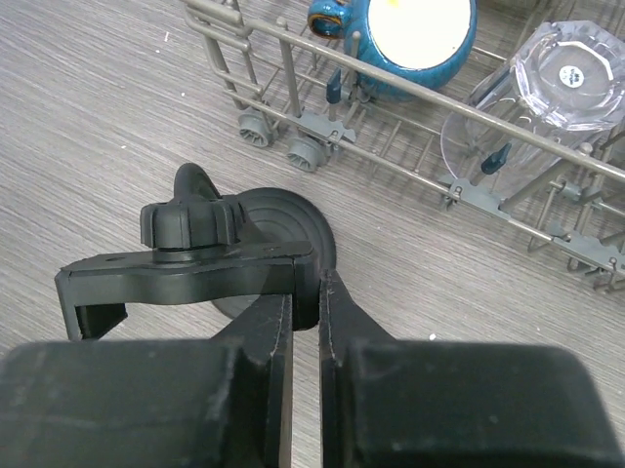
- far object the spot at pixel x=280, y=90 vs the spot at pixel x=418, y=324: spot at pixel x=280, y=90
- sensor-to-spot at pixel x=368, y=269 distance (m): 0.31
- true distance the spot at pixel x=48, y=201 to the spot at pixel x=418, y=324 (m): 0.34
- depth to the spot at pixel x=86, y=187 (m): 0.34
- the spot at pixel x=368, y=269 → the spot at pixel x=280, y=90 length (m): 0.18
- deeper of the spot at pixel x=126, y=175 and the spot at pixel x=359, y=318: spot at pixel x=126, y=175
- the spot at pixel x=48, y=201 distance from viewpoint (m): 0.34
